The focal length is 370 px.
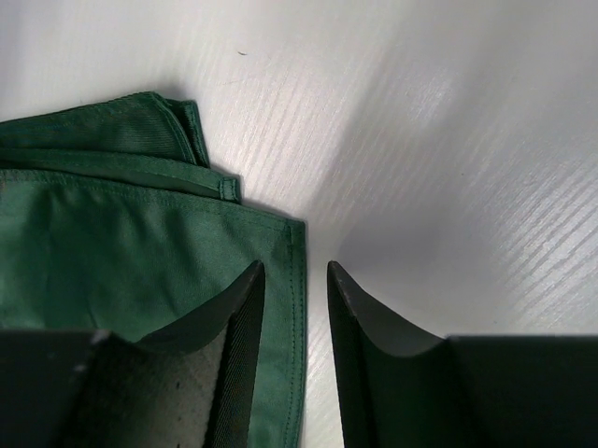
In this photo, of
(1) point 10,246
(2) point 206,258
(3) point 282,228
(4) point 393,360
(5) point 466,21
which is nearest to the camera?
(4) point 393,360

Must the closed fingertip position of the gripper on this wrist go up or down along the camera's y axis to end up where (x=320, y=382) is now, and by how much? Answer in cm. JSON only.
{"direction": "down", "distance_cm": 5.9}

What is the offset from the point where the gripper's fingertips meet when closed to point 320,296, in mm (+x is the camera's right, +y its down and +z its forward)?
(11, 14, 11)

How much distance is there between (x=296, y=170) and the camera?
0.146 m

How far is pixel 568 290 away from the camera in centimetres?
11.8

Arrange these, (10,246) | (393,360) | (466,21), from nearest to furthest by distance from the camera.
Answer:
(393,360) → (466,21) → (10,246)

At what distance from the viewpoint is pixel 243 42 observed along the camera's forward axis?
0.138 meters

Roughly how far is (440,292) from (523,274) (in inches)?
1.11

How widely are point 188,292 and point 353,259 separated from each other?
9.2cm

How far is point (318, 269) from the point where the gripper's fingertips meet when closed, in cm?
1.3

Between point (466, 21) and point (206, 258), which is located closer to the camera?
point (466, 21)

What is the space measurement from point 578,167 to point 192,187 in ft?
0.477

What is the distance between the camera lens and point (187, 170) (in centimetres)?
16.5

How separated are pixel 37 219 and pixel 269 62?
187 mm

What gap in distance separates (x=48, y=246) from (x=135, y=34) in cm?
15.3

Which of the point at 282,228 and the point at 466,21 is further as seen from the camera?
the point at 282,228

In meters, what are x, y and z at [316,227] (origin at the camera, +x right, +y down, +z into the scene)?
(0.006, 0.002, 0.150)

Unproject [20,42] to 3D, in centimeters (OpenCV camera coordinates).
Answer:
(-14.6, -9.4, 18.9)

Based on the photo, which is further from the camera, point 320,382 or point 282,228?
point 320,382

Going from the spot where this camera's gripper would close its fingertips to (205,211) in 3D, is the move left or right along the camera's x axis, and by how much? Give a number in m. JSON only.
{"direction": "left", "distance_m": 0.041}

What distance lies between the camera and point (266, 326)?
17.8 centimetres

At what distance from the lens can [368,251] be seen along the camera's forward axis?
0.144 meters

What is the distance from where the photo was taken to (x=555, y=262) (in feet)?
0.385

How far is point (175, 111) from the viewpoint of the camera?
0.158 meters

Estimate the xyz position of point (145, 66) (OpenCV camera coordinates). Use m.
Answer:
(-0.068, -0.069, 0.160)

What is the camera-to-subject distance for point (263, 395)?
0.636ft

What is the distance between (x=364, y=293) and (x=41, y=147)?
0.204m
